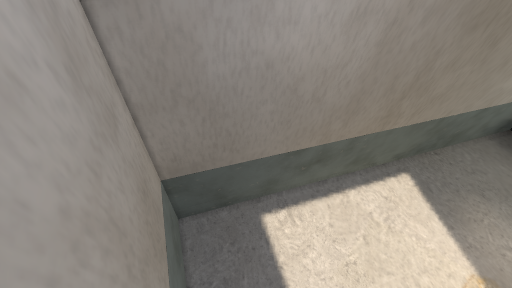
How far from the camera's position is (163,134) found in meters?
1.438

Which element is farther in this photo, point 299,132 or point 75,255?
point 299,132

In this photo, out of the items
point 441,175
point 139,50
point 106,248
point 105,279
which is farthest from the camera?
point 441,175

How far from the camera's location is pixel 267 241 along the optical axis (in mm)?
2279

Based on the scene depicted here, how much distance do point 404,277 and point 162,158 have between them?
7.917 feet

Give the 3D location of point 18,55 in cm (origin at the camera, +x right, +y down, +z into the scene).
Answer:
(-46.0, -17.1, 44.7)

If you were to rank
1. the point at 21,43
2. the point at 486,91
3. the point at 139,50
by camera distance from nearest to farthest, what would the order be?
1. the point at 21,43
2. the point at 139,50
3. the point at 486,91

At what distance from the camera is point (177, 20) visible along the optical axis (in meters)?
0.984

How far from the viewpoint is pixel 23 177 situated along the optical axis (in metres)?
0.396

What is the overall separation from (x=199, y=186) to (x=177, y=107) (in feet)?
2.977

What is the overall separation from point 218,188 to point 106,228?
1484 millimetres

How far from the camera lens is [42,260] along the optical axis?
1.313 ft

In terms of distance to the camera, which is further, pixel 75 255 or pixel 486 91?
pixel 486 91

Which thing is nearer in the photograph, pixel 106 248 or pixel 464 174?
pixel 106 248

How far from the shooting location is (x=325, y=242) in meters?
2.317

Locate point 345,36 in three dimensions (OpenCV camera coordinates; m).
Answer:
(0.514, -0.617, 1.324)

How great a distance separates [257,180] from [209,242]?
2.473 ft

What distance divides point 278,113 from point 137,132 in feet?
2.981

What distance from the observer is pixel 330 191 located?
270.2cm

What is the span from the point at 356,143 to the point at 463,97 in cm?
119.0

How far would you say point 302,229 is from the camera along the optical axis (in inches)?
93.87

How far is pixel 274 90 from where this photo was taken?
4.789 feet

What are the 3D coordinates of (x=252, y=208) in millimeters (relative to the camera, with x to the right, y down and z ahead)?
(-38, 696, 2489)
